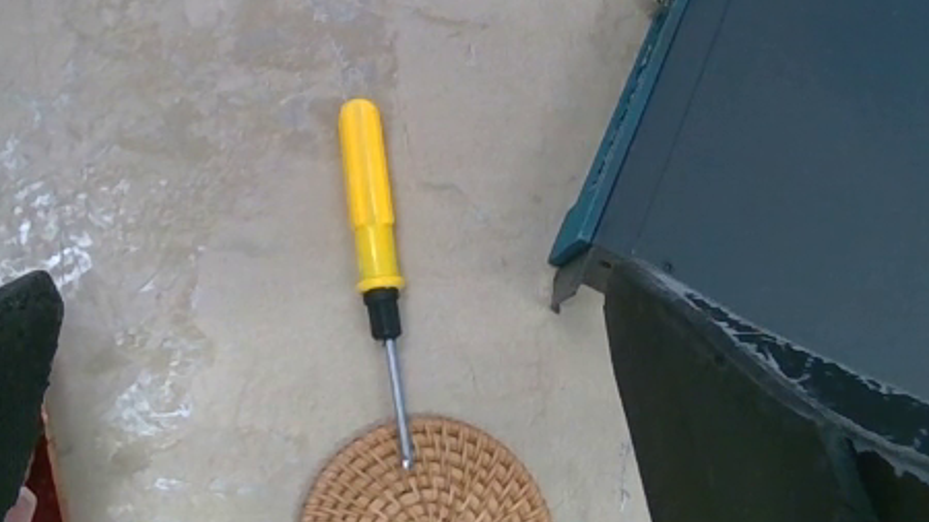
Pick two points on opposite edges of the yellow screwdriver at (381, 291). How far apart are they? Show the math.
Physical span: about 14.6 cm
Opposite edges: (357, 99), (404, 467)
Span in the image = sqrt((404 - 357)^2 + (467 - 99)^2) = 371 px
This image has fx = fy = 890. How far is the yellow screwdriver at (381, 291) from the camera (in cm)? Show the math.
Depth = focal length * physical span / span in the image = 890 * 14.6 / 371 = 35.0 cm
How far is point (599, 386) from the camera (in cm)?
35.6
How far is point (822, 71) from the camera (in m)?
0.372
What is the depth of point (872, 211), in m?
0.351
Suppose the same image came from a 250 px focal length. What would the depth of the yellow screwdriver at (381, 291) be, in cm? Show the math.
Depth = focal length * physical span / span in the image = 250 * 14.6 / 371 = 9.8 cm
